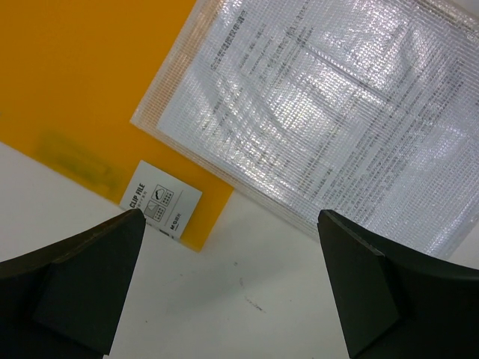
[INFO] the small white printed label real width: 70 mm
